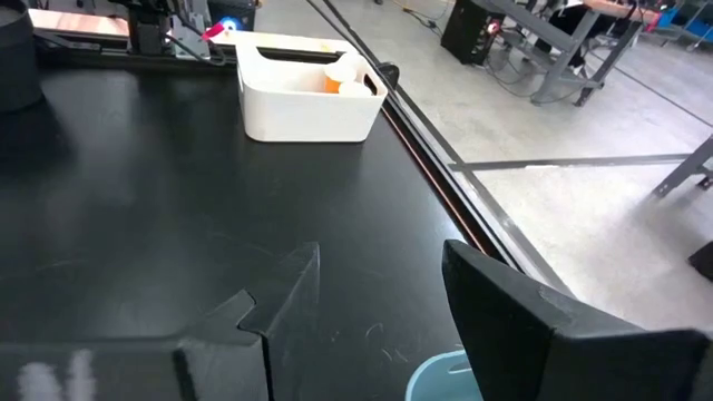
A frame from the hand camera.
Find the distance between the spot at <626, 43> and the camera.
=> 292.8 cm.
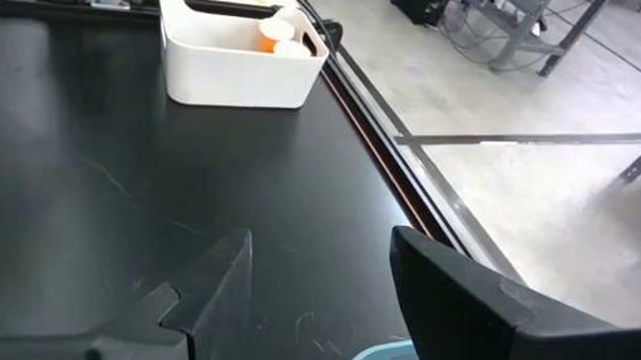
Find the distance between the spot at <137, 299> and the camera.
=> 29.8 cm.
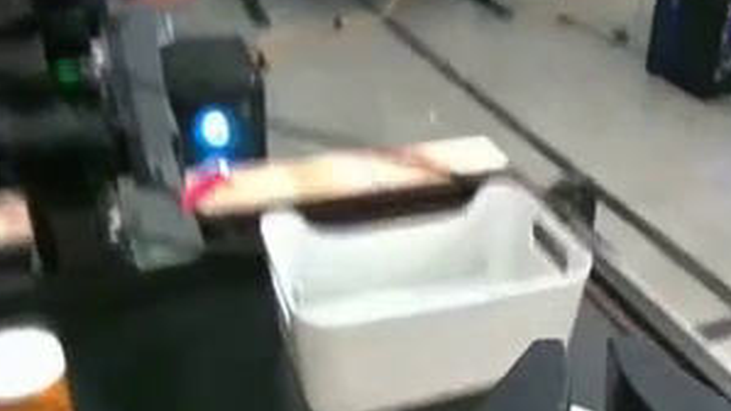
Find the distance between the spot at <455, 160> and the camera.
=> 80.0 cm.
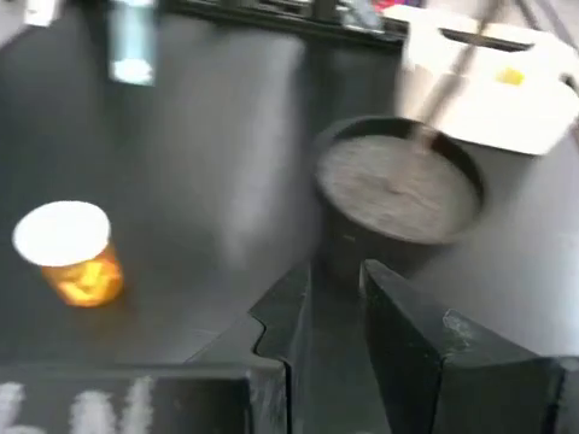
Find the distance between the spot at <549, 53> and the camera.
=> 47.4 cm.
